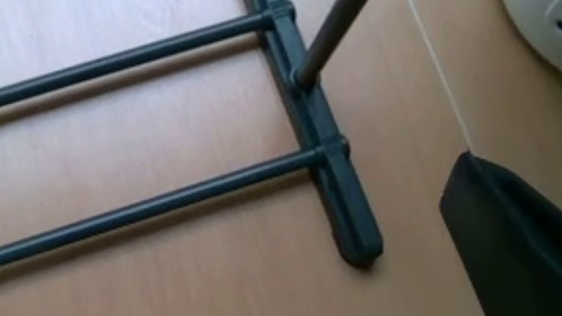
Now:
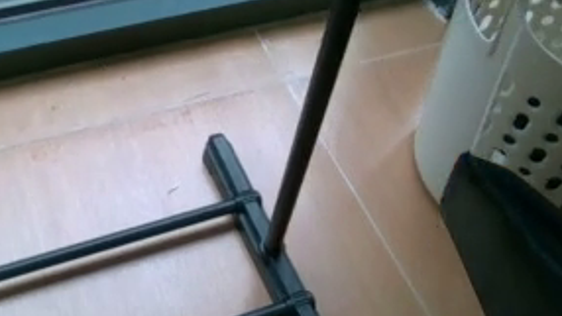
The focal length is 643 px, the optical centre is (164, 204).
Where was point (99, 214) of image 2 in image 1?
[92, 25]
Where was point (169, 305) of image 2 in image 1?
[176, 143]
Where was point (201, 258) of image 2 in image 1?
[216, 85]
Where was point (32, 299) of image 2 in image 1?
[12, 133]
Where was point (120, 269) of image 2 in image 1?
[118, 97]
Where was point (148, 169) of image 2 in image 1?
out of view
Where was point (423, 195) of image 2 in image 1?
[502, 6]
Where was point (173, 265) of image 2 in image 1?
[183, 93]
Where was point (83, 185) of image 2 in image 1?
out of view
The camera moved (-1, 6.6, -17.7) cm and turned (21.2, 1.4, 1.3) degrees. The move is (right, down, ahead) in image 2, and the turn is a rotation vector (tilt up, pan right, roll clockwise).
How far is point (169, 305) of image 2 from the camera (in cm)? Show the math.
Match in image 1: (176, 143)
Lens distortion: small
Corrected for the turn = (176, 143) rotated by (-21.2, -1.4, -1.3) degrees = (162, 386)
Parallax in y = 386 − 305 = 81 px
Pixels from centre = 386 − 204 = 182 px
Depth = (focal length × move down − pixels from centre × move ahead) ÷ parallax = (643 × 6.6 − 182 × (-17.7)) ÷ 81 = (4243.8 − (-3221.4)) ÷ 81 = 7465.2 ÷ 81 = 92.2 cm
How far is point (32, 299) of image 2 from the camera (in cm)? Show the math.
Match in image 1: (12, 133)
Lens distortion: small
Corrected for the turn = (12, 133) rotated by (-21.2, -1.4, -1.3) degrees = (-8, 379)
Parallax in y = 379 − 299 = 80 px
Pixels from centre = 379 − 204 = 175 px
Depth = (focal length × move down − pixels from centre × move ahead) ÷ parallax = (643 × 6.6 − 175 × (-17.7)) ÷ 80 = (4243.8 − (-3097.5)) ÷ 80 = 7341.3 ÷ 80 = 91.8 cm
